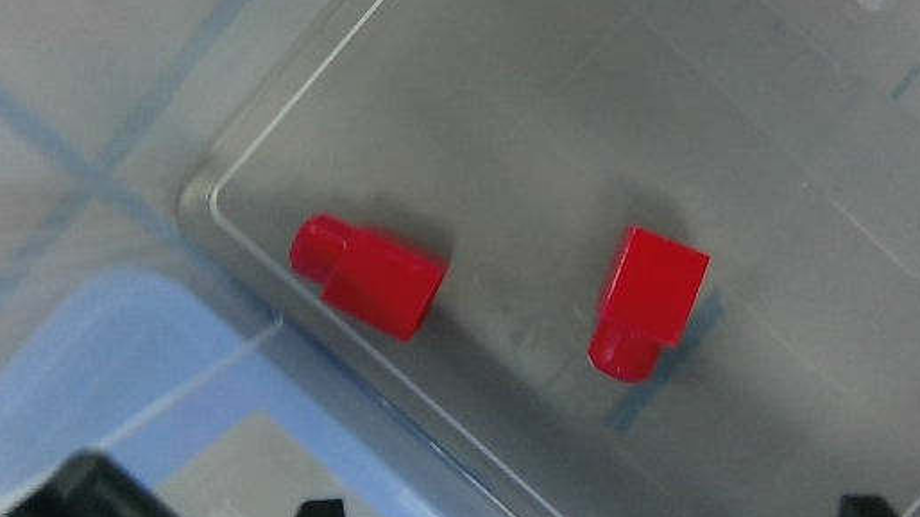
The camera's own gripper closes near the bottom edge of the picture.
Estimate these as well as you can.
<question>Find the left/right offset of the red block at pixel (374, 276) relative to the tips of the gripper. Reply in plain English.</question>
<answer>Probably 7 cm to the left.</answer>
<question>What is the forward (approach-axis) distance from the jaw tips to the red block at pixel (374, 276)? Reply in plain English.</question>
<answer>Something like 15 cm.</answer>
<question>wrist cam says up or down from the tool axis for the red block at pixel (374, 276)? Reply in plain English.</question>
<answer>Up, toward the red block at pixel (374, 276).</answer>
